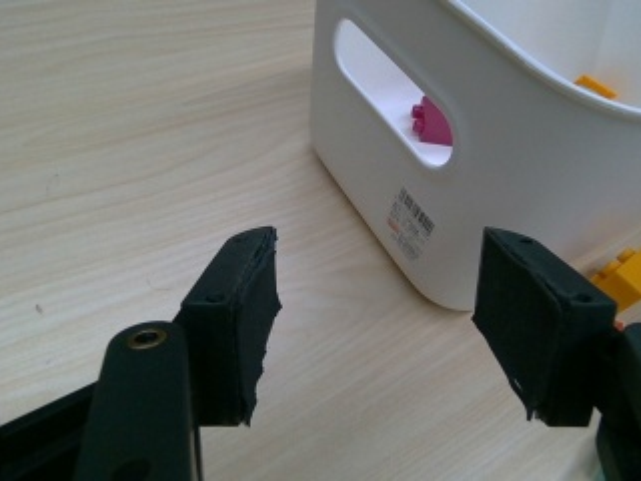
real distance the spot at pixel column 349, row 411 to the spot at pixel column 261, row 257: 5.4 inches
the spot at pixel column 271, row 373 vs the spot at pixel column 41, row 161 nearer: The spot at pixel column 271, row 373
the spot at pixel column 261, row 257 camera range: 3.7 inches
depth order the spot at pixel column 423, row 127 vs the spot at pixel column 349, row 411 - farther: The spot at pixel column 423, row 127
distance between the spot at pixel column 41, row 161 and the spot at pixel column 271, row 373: 7.5 inches
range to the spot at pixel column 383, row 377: 8.4 inches
